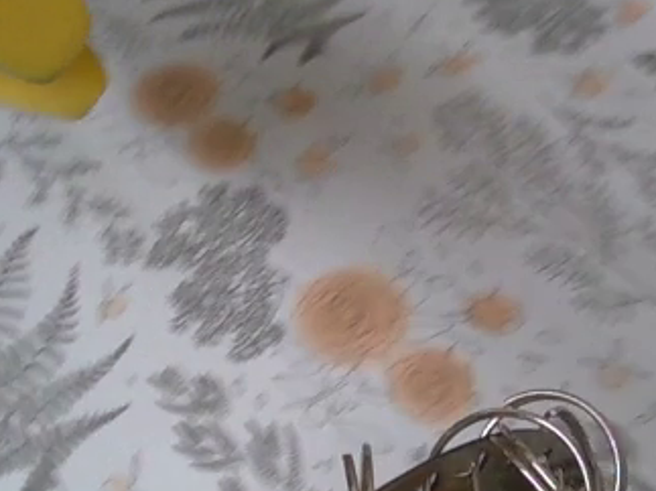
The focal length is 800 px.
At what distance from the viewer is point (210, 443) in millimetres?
277

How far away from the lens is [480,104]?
14.27 inches

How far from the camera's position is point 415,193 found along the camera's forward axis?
0.335 metres

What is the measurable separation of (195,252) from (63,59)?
189 mm

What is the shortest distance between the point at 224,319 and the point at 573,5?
240 millimetres

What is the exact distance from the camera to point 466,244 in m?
0.319

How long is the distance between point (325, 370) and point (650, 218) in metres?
0.148

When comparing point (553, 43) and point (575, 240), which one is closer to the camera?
point (575, 240)

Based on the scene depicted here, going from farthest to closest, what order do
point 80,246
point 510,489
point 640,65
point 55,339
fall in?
point 640,65 → point 80,246 → point 55,339 → point 510,489

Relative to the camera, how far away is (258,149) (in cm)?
35.5

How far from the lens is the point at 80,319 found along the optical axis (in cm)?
31.0

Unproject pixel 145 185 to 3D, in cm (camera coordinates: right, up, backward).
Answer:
(-7.9, 2.6, -34.7)

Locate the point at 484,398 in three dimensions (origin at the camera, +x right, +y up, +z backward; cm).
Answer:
(5.6, -5.5, -28.0)

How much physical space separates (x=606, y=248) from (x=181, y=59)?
0.717ft

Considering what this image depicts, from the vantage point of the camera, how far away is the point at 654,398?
275 mm

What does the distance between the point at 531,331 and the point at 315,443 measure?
90mm

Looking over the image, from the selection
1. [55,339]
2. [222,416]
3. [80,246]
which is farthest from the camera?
[80,246]

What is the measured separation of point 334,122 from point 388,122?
0.025 meters

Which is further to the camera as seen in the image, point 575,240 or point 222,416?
point 575,240

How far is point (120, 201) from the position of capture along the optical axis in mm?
343

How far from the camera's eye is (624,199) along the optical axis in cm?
32.7

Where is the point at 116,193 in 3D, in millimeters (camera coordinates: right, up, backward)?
(-91, 22, -345)
